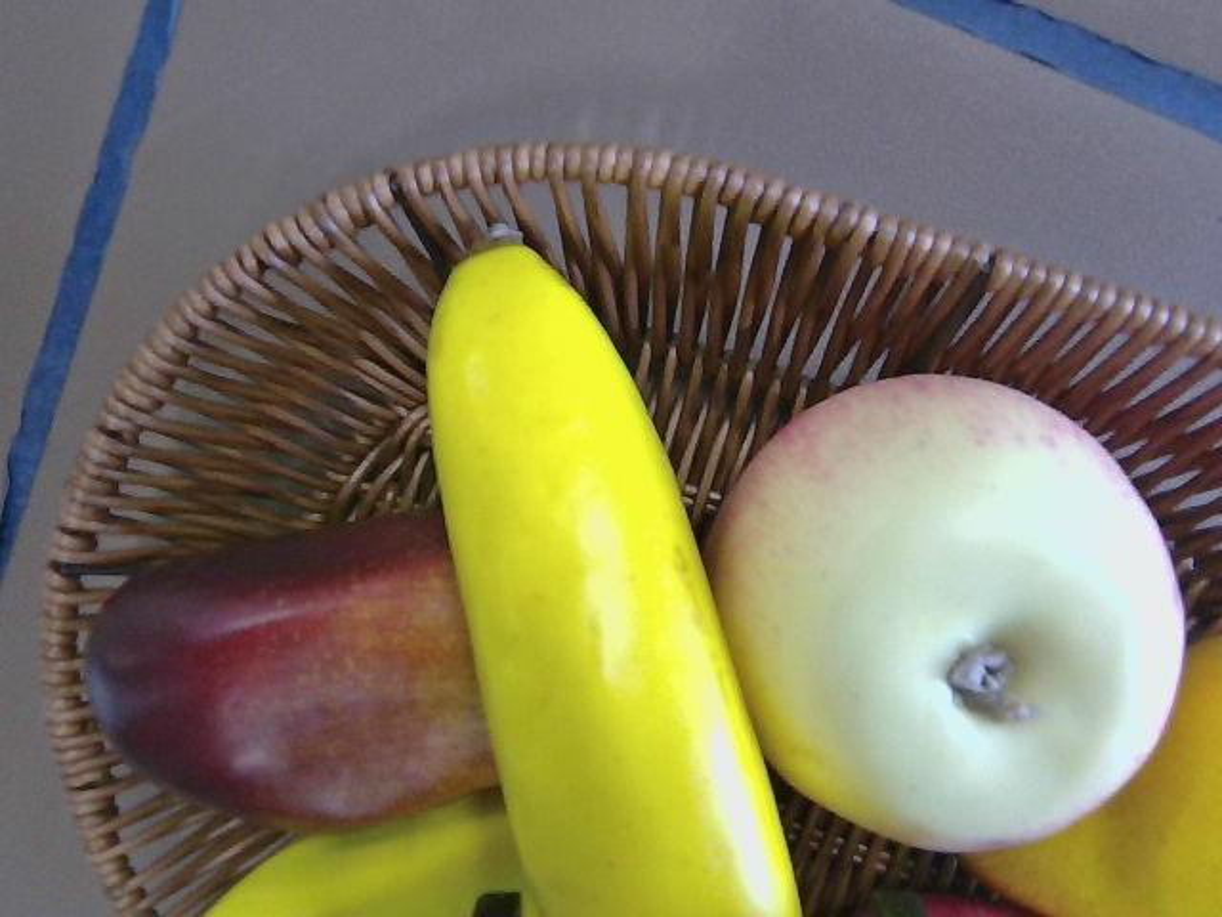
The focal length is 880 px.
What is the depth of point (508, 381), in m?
0.142
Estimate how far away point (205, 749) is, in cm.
16.6
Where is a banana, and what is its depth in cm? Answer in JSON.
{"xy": [631, 763], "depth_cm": 12.9}
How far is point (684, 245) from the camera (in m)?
0.174
